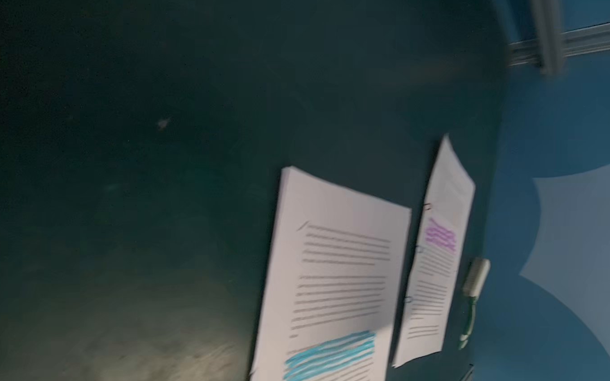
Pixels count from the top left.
> What is the distance between the camera and the spot at x=433, y=348? Tell me briefly.
It's about 46 cm away.
> What is the distance between the camera and the spot at x=18, y=115? Tell me briefly.
It's about 13 cm away.
> What is the distance between the camera and the spot at x=36, y=340? Tell me briefly.
It's about 13 cm away.
> What is the distance between the camera and the spot at x=568, y=160? Tell me briefly.
It's about 58 cm away.
> What is the distance between the camera and the spot at x=590, y=94? Tell me briefly.
It's about 57 cm away.
> What is the distance between the camera and the spot at x=249, y=207? Tell me briefly.
It's about 20 cm away.
> What distance is the spot at x=420, y=147 from the camera at? Tell me briefly.
Its depth is about 36 cm.
